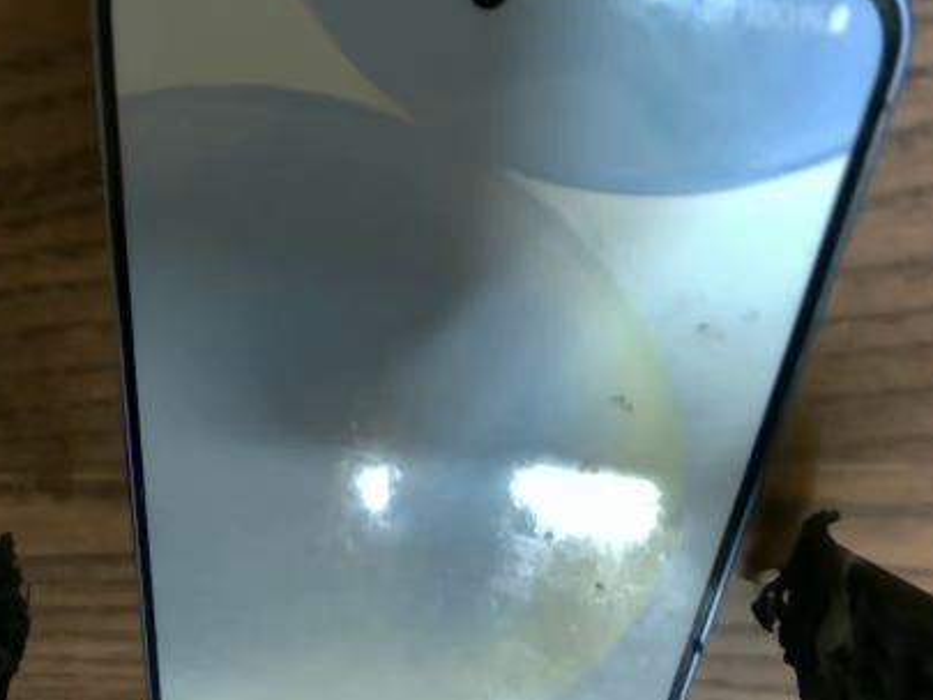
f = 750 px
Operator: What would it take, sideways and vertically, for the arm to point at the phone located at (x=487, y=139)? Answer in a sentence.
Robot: The offset is 1.2 cm right and 5.5 cm up.
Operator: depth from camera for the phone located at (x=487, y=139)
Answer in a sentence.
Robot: The phone located at (x=487, y=139) sits about 7.6 cm away.
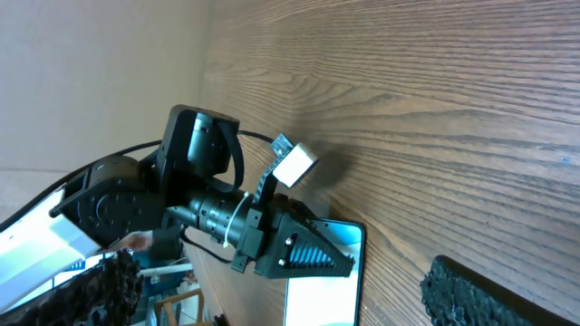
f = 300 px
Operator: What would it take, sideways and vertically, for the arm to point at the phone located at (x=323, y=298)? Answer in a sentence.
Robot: The offset is 3.8 cm right and 20.1 cm down.
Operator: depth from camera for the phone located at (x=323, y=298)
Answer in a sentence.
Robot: The phone located at (x=323, y=298) sits about 32.4 cm away.
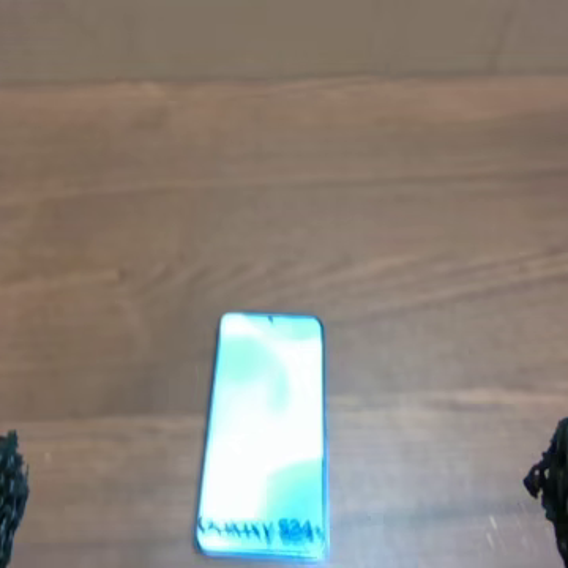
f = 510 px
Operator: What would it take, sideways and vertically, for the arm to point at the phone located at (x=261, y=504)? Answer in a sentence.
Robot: The offset is 0.4 cm left and 17.4 cm down.
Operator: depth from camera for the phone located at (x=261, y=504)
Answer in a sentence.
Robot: The phone located at (x=261, y=504) sits about 29.8 cm away.
